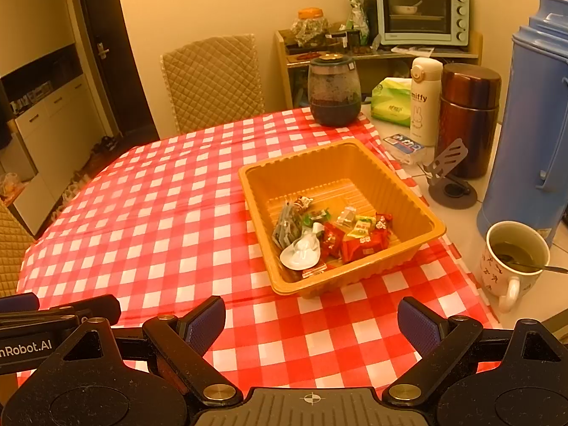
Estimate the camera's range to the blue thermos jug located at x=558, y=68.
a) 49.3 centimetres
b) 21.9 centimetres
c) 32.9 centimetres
b
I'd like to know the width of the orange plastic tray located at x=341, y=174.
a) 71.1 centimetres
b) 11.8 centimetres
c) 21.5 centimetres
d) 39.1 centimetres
c
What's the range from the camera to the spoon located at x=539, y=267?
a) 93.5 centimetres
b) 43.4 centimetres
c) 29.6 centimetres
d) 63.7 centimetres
c
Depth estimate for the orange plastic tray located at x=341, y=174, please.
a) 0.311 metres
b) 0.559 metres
b
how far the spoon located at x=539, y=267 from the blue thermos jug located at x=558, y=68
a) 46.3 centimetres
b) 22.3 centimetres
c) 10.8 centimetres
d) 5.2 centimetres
b
